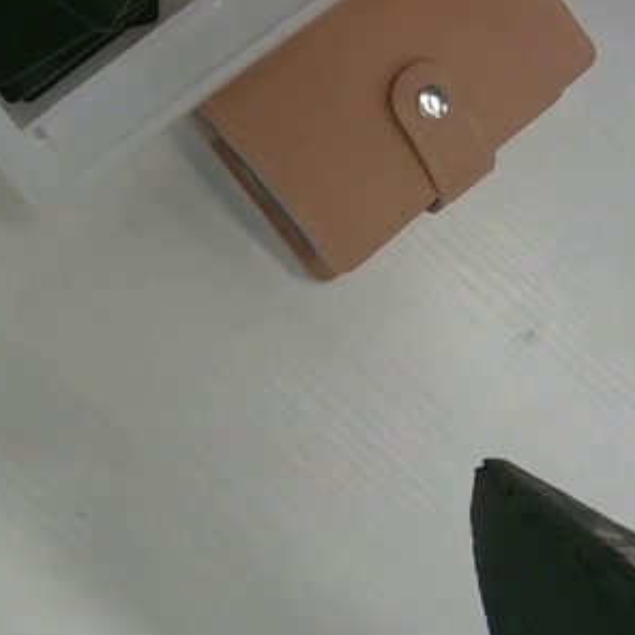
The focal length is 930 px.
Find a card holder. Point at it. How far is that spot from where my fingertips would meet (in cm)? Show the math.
Where the fingertips would meet: at (198, 477), depth ~ 14.9 cm
Card holder: at (363, 123), depth ~ 27.5 cm
Forward = object depth - fingertip depth = 27.5 - 14.9 = 12.6 cm
Right of the fingertips ~ 4.7 cm
Down from the fingertips ~ -8.9 cm
Total distance = sqrt(forward**2 + right**2 + down**2) = sqrt(12.6**2 + 4.7**2 + (-8.9)**2) = 16.1 cm
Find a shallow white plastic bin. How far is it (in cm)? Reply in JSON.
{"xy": [237, 24], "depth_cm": 25.8}
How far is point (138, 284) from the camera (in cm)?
30.0
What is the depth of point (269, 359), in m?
0.30
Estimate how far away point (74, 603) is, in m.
0.31
